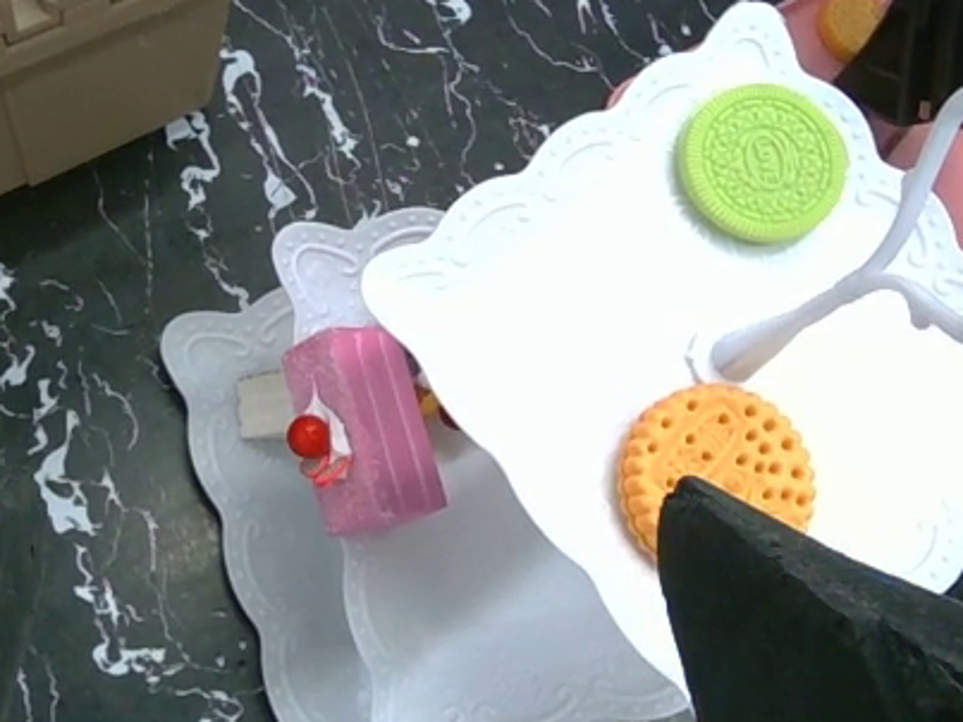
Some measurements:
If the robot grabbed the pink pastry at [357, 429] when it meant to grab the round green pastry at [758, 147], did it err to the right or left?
left
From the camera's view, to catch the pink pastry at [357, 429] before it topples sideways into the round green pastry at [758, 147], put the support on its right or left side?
right
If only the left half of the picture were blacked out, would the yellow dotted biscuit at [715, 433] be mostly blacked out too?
no
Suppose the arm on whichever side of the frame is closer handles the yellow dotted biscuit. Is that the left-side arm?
no
